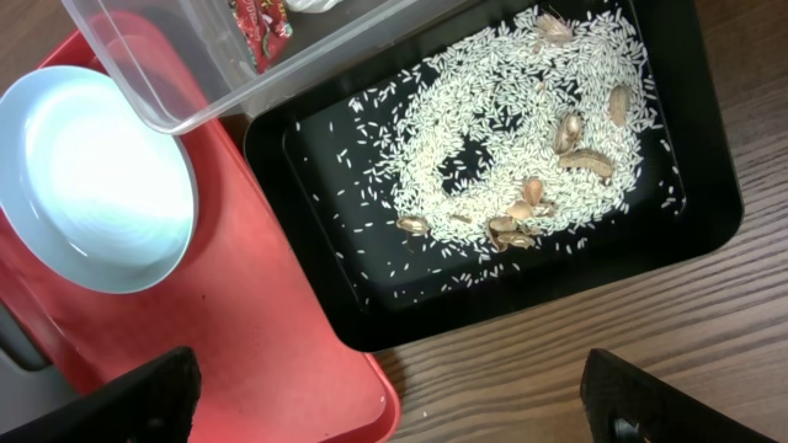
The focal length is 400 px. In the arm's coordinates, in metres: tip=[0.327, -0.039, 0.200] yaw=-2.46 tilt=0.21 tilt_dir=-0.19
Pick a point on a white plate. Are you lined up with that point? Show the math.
White plate: at (100, 186)
Where the gripper would land: (431, 195)
Offset right in the image ≈ -0.279 m
Offset up in the image ≈ -0.001 m
Image right, in the arm's axes = (cos(yaw), sin(yaw)) = (cos(-2.46), sin(-2.46)) = (-0.777, -0.630)
Image up, in the arm's axes = (-sin(yaw), cos(yaw)) = (0.630, -0.777)
Move = offset right × image right + offset up × image up = -0.279 × (-0.777, -0.630) + (-0.001) × (0.630, -0.777) = (0.216, 0.177) m
New position = tip + move = (0.327, -0.039) + (0.216, 0.177) = (0.543, 0.138) m
Length of the move = √(0.216² + 0.177²) = 0.279 m
Lined up (within 0.02 m)? 0.279 ≥ 0.02, so no
